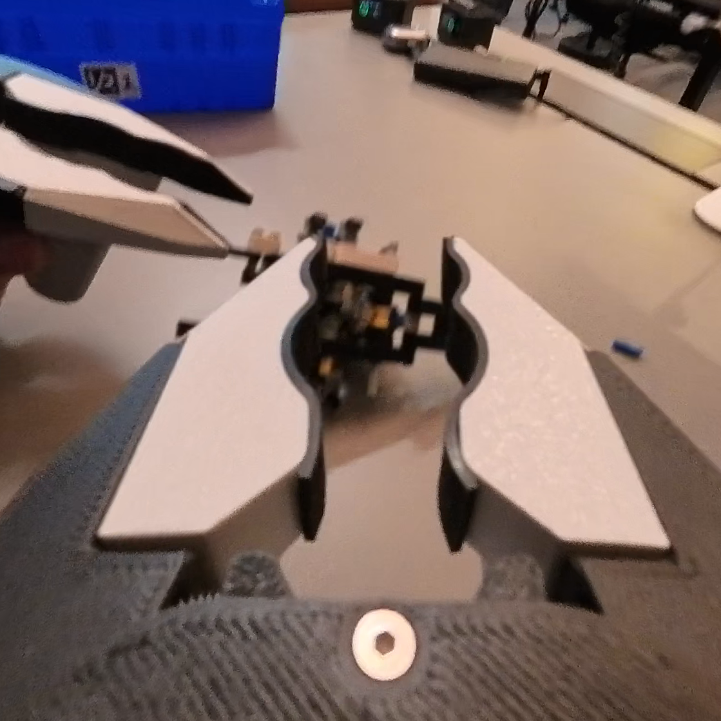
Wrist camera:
depth of the blue bin at [70, 29]
Report lengths in centimeters. A rough figure will do. Leave out the unit.
36
What's the range from the camera to the spot at pixel [318, 474] (centimeters)? A rough figure will do. Leave out the unit.
8
What's the distance to the model at [357, 303] from the camera position (centimeters)? A rough figure will do. Leave out the unit.
22
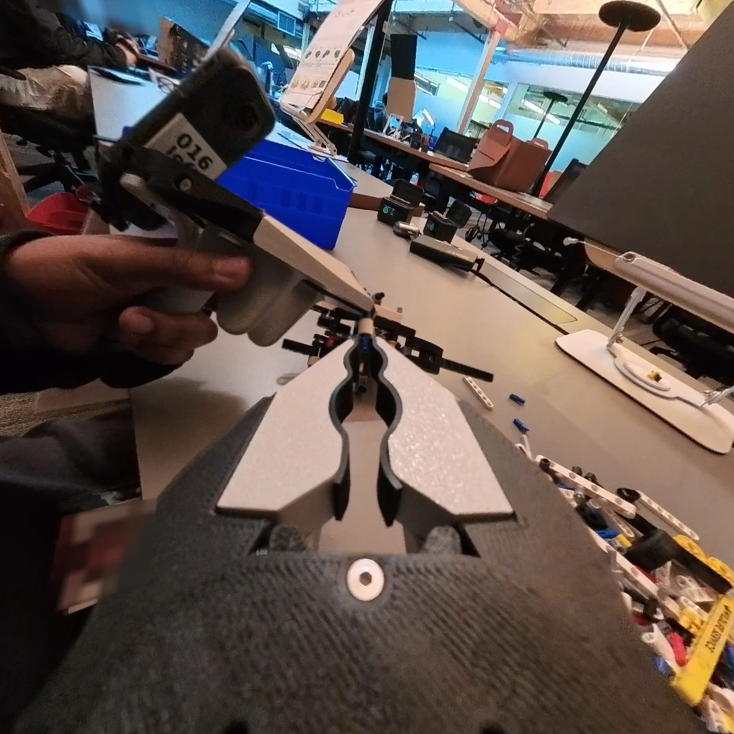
depth of the spot at pixel [21, 652]
Report lengths in centimeters. A rough figure will do. Leave out the unit.
12
What's the range from the camera to the spot at pixel [663, 471] (centimeters)? A rough figure will do. Leave out the unit.
31
What's the distance to the spot at pixel [244, 41] from the camera position (centimeters)? A rough figure will do. Leave out the unit.
455
